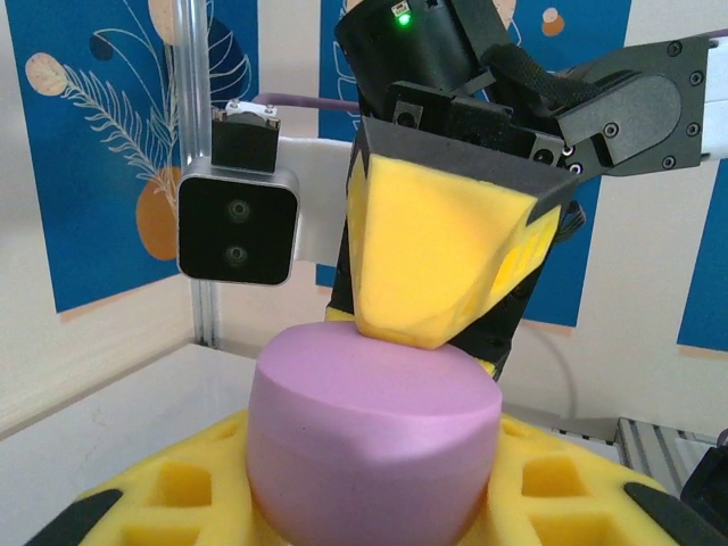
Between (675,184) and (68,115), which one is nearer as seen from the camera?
(675,184)

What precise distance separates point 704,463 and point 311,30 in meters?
0.71

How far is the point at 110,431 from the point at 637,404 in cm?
71.3

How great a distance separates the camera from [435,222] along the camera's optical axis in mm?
83

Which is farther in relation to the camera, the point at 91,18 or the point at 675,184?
the point at 91,18

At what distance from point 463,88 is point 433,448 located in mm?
182

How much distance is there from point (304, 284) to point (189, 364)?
0.767 feet

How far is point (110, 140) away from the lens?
65.3cm

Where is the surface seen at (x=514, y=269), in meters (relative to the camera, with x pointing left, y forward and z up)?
(-0.032, 0.095, 0.001)

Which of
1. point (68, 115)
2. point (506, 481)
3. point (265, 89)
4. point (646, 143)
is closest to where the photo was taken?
point (506, 481)

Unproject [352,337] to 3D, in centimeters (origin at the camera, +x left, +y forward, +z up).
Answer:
(0.2, 8.2, -1.2)

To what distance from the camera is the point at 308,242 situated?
17.6 cm

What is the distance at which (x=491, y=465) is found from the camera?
64 mm

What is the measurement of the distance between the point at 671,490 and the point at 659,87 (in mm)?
504

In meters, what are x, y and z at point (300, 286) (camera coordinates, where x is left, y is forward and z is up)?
(0.113, 0.795, -0.024)

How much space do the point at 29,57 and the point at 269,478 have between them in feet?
2.24

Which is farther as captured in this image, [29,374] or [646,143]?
[29,374]

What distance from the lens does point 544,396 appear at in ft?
2.21

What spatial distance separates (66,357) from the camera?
628mm

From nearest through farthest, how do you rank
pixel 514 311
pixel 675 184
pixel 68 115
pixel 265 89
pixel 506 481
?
pixel 506 481 < pixel 514 311 < pixel 675 184 < pixel 68 115 < pixel 265 89

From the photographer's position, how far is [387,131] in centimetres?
10.9

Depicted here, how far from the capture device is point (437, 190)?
0.08 metres

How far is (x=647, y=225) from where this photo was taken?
1.875 feet
